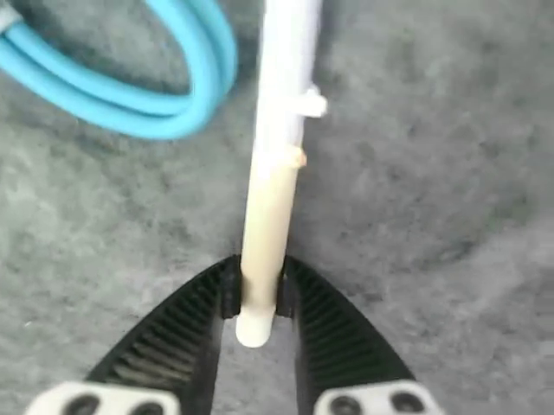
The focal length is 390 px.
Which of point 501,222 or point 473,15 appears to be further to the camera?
point 501,222

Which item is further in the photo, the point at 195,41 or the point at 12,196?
the point at 12,196

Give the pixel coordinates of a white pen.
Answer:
[279, 147]

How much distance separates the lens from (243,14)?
0.304ft

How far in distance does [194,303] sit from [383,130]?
67 millimetres

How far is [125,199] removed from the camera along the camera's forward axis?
0.112 metres

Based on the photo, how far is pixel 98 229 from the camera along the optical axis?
11.6cm

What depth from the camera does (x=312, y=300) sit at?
0.106 metres

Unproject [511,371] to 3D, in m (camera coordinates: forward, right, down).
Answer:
(0.139, 0.080, 0.058)

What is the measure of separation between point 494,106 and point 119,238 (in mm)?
111

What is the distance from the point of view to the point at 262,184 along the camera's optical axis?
0.098 metres

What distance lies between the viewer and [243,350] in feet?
0.445

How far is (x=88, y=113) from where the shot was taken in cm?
9.3

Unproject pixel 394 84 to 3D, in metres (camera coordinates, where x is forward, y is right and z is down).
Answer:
(0.099, 0.028, -0.031)

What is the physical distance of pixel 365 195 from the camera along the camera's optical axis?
4.40 inches

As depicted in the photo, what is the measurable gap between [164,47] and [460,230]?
9.5cm

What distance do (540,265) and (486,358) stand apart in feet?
0.129
